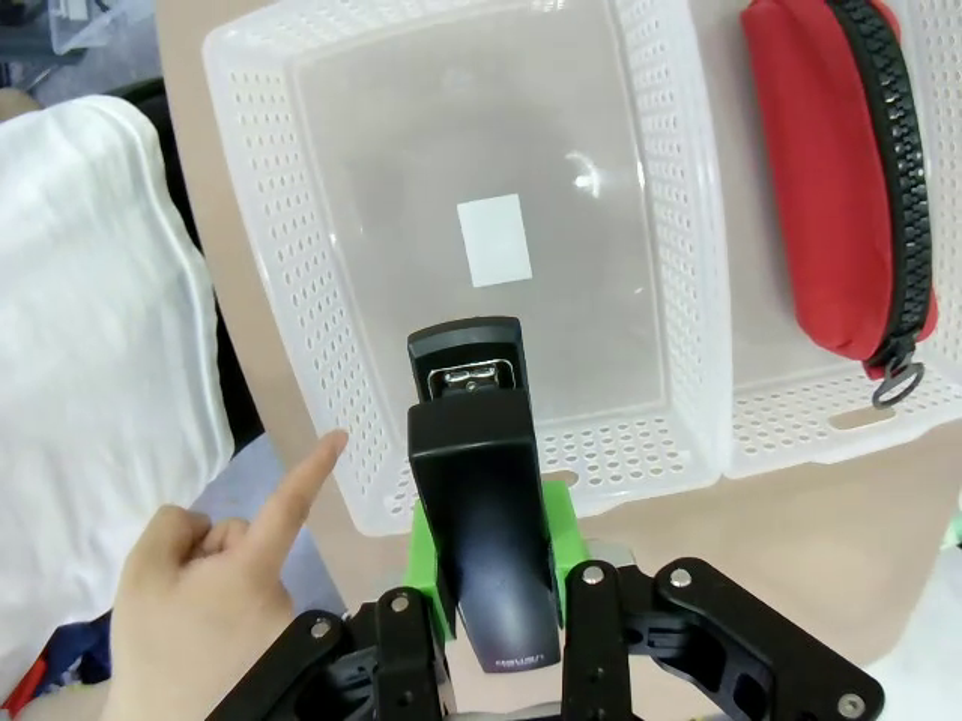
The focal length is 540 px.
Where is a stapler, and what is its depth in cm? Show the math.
Location: (474, 496)
Edges: (422, 505), (542, 488)
Size in the image = sqrt((542 - 422)^2 + (505 - 488)^2) = 121 px
Real size ≈ 2.6 cm
Distance = focal length * real size / size in the image = 540 * 2.6 / 121 = 11.6 cm
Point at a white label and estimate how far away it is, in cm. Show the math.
Location: (493, 241)
Edges: (487, 199), (502, 282)
Size in the image = sqrt((502 - 487)^2 + (282 - 199)^2) = 84 px
Real size ≈ 4.8 cm
Distance = focal length * real size / size in the image = 540 * 4.8 / 84 = 30.9 cm
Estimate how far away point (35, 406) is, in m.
0.259
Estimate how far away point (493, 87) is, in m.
0.268
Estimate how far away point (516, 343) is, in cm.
14.4
